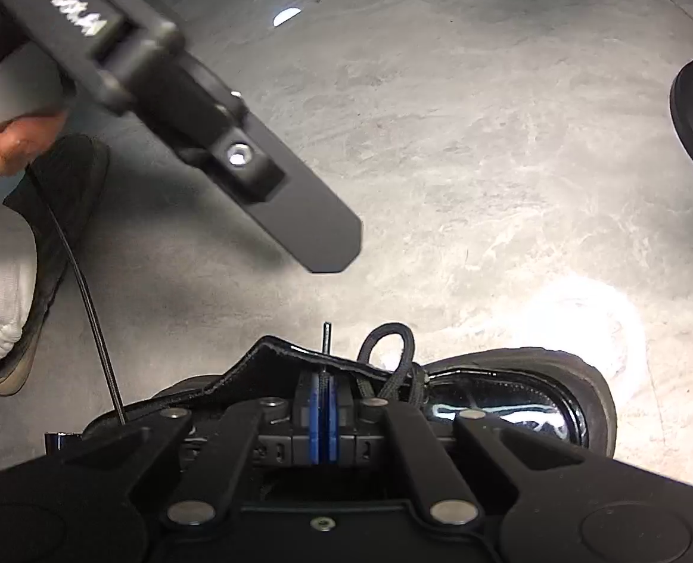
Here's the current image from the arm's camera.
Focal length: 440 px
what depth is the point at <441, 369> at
The distance from the camera to the point at <441, 369> comes out to 18.1 cm.
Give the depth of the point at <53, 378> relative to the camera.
Looking through the camera, the point at <53, 378> is about 32.6 cm away.
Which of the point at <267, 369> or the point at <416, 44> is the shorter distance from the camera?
In this photo, of the point at <267, 369> and the point at <416, 44>, the one closer to the camera is the point at <267, 369>.
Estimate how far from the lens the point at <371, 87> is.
The z-distance from the camera to the point at <371, 87> is 29.7 cm.
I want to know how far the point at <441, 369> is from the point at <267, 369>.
As the crow flies, the point at <441, 369> to the point at <267, 369> is 7.6 cm.
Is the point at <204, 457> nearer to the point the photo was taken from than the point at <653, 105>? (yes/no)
Yes.
